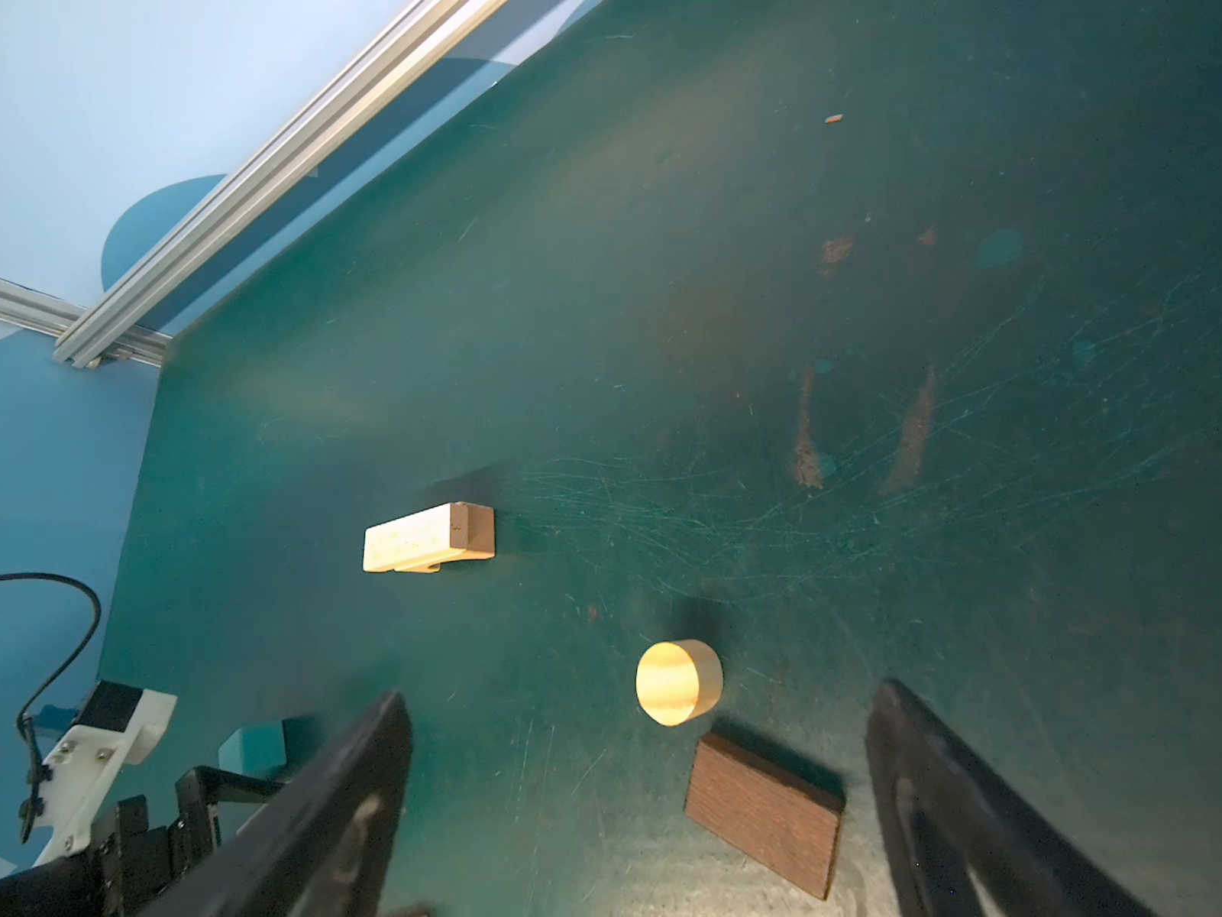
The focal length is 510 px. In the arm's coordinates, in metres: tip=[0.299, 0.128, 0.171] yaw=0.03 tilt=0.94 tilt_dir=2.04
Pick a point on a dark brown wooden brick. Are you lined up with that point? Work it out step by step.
Dark brown wooden brick: pixel (770, 813)
Where the gripper would land if lowered vertically: (803, 658)
Error right in the image ≈ -0.017 m
Error up in the image ≈ -0.054 m
Image right, in the arm's axes = (cos(yaw), sin(yaw)) = (cos(0.03), sin(0.03)) = (1.000, 0.030)
Image up, in the arm's axes = (-sin(yaw), cos(yaw)) = (-0.030, 1.000)
Move = error right · image right + error up · image up = -0.017 · (1.000, 0.030) + (-0.054) · (-0.030, 1.000) = (-0.015, -0.055) m
Target = tip + move = (0.299, 0.128) + (-0.015, -0.055) = (0.284, 0.073) m
Length of the move = √((-0.015)² + (-0.055)²) = 0.057 m
Lined up (within 0.02 m)? 0.057 ≥ 0.02, so no
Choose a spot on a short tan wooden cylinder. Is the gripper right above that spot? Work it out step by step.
Short tan wooden cylinder: pixel (678, 673)
Where the gripper would land if lowered vertically: (803, 658)
Error right in the image ≈ -0.047 m
Error up in the image ≈ -0.006 m
Image right, in the arm's axes = (cos(yaw), sin(yaw)) = (cos(0.03), sin(0.03)) = (1.000, 0.030)
Image up, in the arm's axes = (-sin(yaw), cos(yaw)) = (-0.030, 1.000)
Move = error right · image right + error up · image up = -0.047 · (1.000, 0.030) + (-0.006) · (-0.030, 1.000) = (-0.047, -0.007) m
Target = tip + move = (0.299, 0.128) + (-0.047, -0.007) = (0.252, 0.121) m
Length of the move = √((-0.047)² + (-0.007)²) = 0.048 m
Lined up (within 0.02 m)? 0.048 ≥ 0.02, so no
